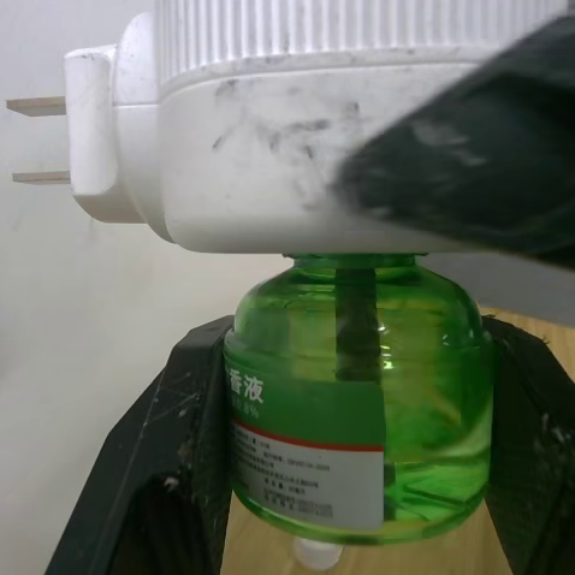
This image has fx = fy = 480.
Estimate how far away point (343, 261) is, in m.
0.07
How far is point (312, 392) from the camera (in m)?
0.06
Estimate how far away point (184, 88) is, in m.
0.06
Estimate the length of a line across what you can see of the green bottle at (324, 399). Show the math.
Real size ≈ 3.9 cm
Endpoints: (231, 399), (491, 399)
Size in pixels = 491 - 231 = 260 px
